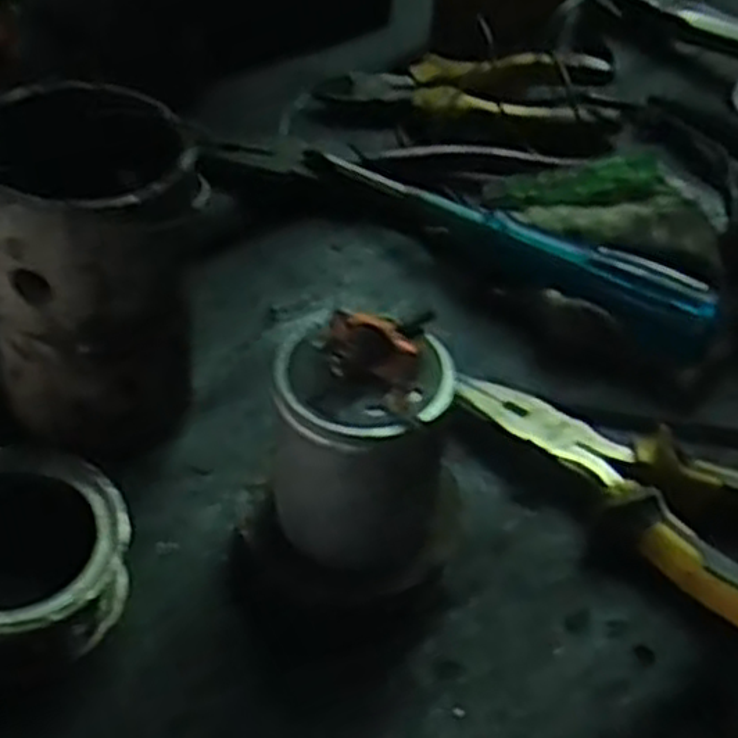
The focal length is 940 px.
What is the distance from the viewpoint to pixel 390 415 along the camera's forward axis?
24.7 cm

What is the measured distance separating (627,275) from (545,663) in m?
0.166

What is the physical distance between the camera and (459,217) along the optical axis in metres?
0.412

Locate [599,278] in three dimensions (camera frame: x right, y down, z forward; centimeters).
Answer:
(9.3, -3.7, 38.3)

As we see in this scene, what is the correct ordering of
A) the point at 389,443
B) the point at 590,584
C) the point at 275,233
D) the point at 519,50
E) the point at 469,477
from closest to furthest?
the point at 389,443
the point at 590,584
the point at 469,477
the point at 275,233
the point at 519,50

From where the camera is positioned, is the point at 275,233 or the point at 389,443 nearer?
the point at 389,443

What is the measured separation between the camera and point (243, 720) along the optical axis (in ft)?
0.890

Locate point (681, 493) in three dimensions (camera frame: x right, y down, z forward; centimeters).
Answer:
(10.8, 4.3, 32.4)

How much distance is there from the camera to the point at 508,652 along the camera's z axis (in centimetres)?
29.1

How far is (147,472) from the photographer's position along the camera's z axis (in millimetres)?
331

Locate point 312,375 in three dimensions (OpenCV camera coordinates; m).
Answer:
(-0.015, 0.002, 0.255)

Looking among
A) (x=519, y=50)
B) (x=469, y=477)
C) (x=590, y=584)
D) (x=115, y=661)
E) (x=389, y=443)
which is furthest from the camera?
(x=519, y=50)

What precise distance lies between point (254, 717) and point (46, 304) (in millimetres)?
138

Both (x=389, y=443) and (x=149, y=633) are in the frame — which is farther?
(x=149, y=633)

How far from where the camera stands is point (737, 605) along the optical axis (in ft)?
0.945

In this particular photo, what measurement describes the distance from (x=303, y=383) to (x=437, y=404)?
3.7 centimetres

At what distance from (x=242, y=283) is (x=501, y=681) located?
211 mm

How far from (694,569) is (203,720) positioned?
0.519 feet

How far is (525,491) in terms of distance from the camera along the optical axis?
34.0 centimetres

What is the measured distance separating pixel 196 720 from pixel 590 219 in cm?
26.2

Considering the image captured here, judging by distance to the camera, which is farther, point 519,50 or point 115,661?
point 519,50

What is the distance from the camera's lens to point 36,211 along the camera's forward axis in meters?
0.257

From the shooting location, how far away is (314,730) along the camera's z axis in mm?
270
